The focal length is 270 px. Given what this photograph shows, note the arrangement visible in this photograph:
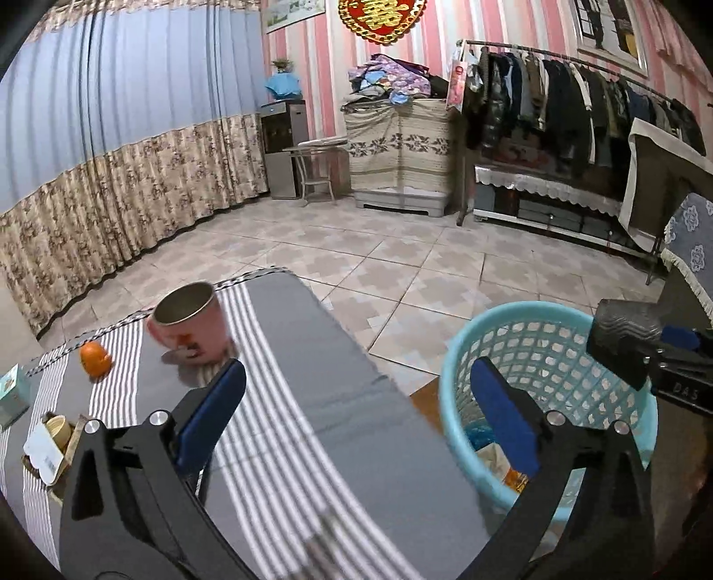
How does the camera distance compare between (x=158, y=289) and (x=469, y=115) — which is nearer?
(x=158, y=289)

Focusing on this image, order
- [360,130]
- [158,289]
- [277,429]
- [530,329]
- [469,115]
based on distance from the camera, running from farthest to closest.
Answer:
[360,130] > [469,115] > [158,289] > [530,329] > [277,429]

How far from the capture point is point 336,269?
1.366 m

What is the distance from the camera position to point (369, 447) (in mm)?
179

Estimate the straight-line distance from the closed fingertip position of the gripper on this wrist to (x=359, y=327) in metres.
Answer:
0.877

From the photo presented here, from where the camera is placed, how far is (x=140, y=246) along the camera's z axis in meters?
1.768

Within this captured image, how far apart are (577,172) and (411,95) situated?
3.888ft

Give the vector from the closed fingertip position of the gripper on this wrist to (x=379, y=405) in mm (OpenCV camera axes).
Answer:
(20, 66, 81)

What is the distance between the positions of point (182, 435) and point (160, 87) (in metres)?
2.666

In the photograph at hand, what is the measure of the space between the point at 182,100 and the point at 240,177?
1.038 metres

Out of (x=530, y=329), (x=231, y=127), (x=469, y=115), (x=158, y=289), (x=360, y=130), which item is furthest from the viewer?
(x=231, y=127)

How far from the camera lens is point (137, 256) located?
184.6 cm

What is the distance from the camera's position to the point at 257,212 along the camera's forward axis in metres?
2.357

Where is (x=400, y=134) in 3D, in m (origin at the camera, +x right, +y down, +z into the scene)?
(0.302, -1.024, 1.676)

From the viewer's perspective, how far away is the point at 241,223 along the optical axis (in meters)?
2.153

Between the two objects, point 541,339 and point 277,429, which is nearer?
point 277,429

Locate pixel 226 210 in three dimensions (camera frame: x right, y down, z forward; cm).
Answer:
(-134.3, -75.6, 255.2)

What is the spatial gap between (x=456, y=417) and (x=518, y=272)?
1.307m

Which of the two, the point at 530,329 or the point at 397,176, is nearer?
the point at 530,329

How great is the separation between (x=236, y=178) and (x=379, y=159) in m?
1.496

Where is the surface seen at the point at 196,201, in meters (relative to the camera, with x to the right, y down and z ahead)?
(-1.483, -0.761, 2.164)

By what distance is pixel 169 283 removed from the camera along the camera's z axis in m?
1.386

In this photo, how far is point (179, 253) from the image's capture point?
176.7 cm

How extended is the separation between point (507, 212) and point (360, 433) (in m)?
1.922

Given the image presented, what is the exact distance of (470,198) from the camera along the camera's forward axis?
1898 millimetres

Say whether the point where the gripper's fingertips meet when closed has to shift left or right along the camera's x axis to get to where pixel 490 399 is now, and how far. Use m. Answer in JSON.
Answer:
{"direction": "right", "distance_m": 0.049}

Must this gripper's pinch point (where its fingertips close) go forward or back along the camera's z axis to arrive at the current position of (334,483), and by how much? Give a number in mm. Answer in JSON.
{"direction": "forward", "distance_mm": 25}
